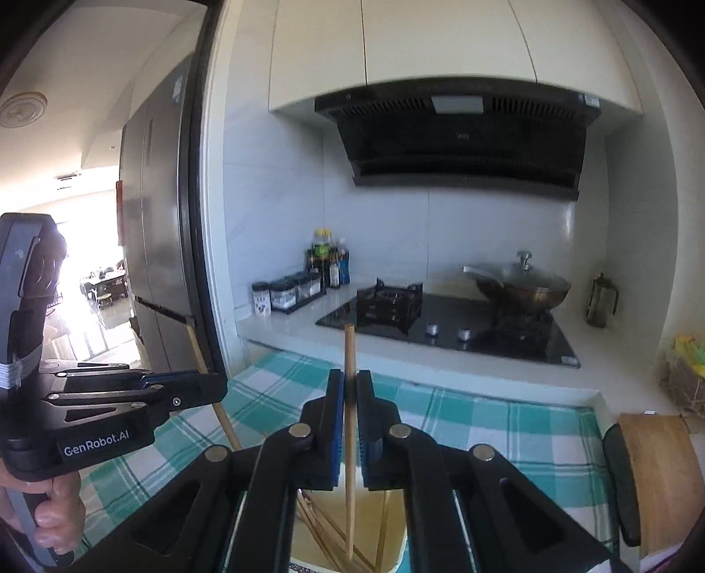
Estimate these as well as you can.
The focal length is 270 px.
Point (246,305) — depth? Looks like 86.3 cm.
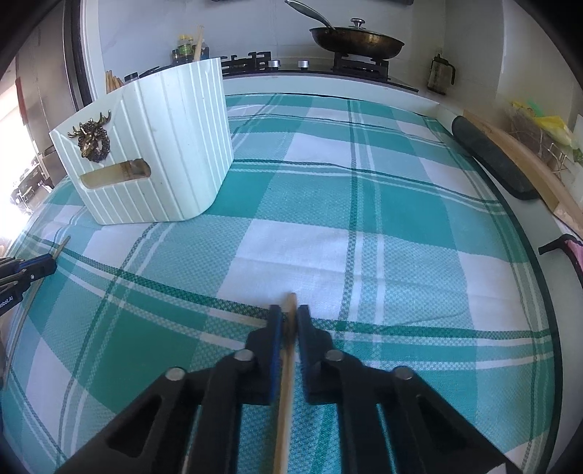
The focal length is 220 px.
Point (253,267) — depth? Looks like 14.9 cm.
